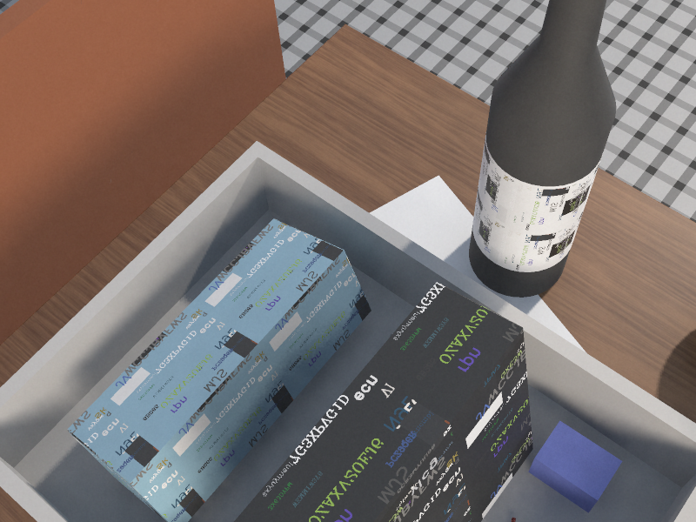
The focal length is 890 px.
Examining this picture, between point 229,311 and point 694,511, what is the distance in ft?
1.047

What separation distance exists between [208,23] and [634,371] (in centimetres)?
50.4

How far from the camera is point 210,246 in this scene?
69.5 cm

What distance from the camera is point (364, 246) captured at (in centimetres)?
66.7

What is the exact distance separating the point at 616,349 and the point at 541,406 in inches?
3.00

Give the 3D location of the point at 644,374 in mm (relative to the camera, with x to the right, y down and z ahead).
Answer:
(218, 84, 656)

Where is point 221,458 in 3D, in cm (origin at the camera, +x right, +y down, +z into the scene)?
(-8.4, 13.1, 59.3)

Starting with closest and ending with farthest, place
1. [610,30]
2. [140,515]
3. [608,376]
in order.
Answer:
[608,376] < [140,515] < [610,30]

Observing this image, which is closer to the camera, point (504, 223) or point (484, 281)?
point (504, 223)

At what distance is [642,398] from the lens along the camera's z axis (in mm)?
569

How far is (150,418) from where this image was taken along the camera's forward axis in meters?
0.567

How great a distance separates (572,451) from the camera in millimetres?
595

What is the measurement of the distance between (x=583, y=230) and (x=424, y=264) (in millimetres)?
169

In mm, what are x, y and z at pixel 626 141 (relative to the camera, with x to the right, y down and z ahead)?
(518, -222, 1657)

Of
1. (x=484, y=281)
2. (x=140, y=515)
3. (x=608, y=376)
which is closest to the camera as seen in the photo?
(x=608, y=376)

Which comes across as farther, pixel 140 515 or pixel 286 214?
pixel 286 214

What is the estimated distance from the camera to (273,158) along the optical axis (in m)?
0.676

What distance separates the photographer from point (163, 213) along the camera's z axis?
746 millimetres

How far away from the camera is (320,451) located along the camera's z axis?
47.4 centimetres

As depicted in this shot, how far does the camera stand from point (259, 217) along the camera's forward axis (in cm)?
73.4

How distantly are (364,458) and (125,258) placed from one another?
33.7 centimetres

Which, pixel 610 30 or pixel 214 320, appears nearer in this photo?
pixel 214 320

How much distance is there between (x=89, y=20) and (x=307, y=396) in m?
0.355
